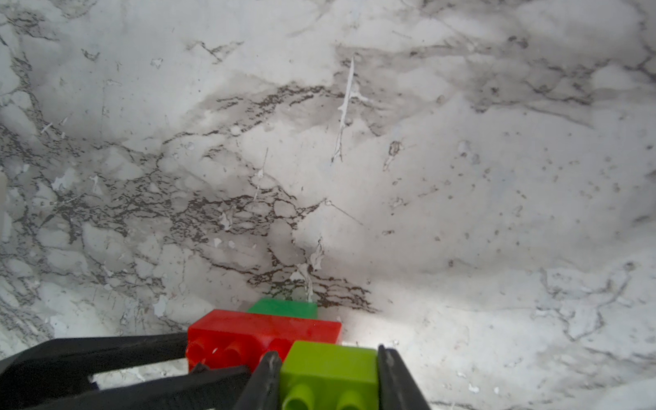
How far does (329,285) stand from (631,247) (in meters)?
0.129

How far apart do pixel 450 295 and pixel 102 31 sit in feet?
0.792

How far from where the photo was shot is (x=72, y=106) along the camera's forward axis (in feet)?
0.567

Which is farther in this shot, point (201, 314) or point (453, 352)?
point (201, 314)

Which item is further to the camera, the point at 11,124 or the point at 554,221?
the point at 11,124

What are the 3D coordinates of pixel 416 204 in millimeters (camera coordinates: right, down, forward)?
(42, 0, 133)

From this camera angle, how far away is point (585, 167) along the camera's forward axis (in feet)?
0.390

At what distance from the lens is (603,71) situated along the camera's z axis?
0.117 meters

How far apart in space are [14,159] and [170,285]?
14.2cm

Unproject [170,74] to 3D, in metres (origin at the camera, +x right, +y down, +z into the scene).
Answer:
(-0.091, -0.070, 0.158)

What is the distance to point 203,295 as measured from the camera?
0.157 metres

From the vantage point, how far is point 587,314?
0.393 ft

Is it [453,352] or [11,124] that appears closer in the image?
[453,352]

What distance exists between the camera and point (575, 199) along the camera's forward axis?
120 mm

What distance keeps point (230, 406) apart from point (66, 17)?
0.758ft

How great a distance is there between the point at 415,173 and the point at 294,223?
65 mm

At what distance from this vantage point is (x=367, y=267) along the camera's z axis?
0.138m

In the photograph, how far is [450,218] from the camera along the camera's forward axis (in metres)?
0.130

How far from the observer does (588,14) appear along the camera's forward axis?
11.8 cm

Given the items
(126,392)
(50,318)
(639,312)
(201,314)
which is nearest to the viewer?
(126,392)

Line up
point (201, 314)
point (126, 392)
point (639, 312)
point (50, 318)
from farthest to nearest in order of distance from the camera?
1. point (50, 318)
2. point (201, 314)
3. point (639, 312)
4. point (126, 392)

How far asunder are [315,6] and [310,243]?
0.365 ft

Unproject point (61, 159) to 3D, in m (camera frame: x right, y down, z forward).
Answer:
(-0.172, -0.027, 0.175)
